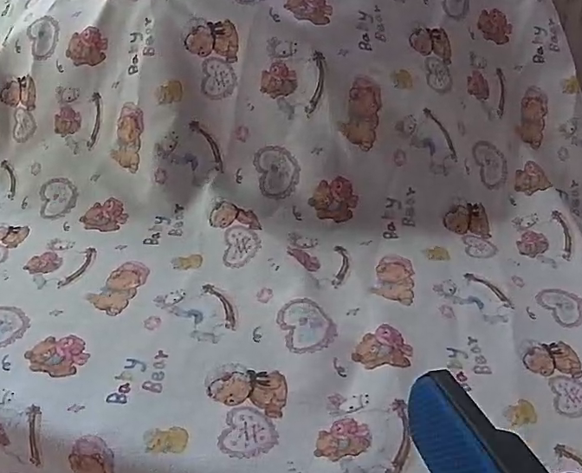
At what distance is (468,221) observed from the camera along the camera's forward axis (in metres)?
0.367

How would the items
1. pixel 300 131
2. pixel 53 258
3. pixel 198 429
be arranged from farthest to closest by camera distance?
pixel 300 131
pixel 53 258
pixel 198 429

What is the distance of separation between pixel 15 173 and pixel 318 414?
299mm

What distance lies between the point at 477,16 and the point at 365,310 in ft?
0.855

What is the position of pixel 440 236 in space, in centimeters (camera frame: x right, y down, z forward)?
(10.4, 0.1, 35.8)

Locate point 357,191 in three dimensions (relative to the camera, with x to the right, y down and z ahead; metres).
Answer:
(0.045, -0.030, 0.356)

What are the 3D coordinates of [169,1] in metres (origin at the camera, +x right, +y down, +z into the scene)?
(-0.078, -0.160, 0.329)

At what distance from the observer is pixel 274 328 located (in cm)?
27.7

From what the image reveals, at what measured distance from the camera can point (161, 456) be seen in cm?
20.6

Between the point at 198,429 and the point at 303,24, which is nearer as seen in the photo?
the point at 198,429

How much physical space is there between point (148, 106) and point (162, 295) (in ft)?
0.448

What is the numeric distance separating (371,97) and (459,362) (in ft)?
0.582

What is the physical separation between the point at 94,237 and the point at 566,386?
305 mm

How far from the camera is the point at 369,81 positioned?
1.122ft

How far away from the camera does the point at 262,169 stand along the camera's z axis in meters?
0.360

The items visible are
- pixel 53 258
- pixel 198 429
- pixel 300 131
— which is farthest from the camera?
pixel 300 131

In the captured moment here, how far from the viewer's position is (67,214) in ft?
1.175

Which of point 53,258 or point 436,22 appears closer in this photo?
point 53,258

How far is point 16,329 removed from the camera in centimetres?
26.0

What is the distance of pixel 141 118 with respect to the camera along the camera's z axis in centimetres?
35.2

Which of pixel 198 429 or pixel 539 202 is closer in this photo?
pixel 198 429

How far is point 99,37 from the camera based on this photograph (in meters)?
0.348

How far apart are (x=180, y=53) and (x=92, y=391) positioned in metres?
0.228
